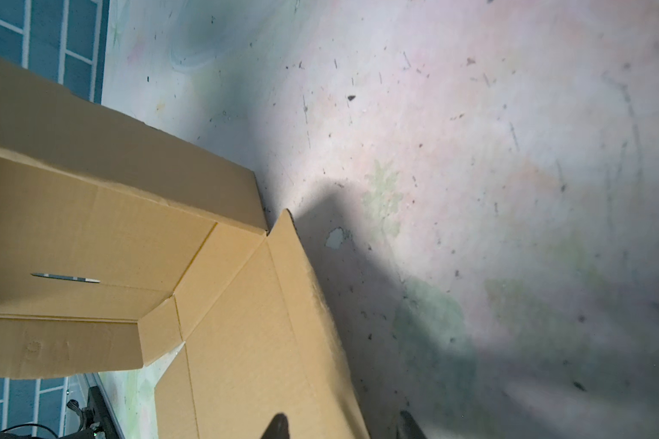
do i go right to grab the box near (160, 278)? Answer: no
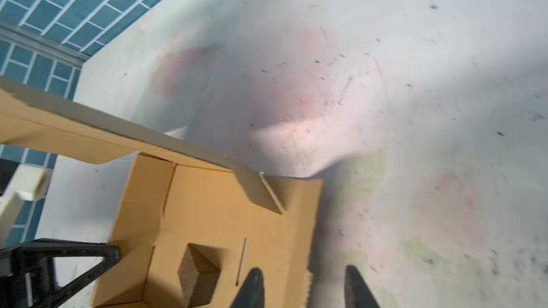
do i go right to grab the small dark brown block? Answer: no
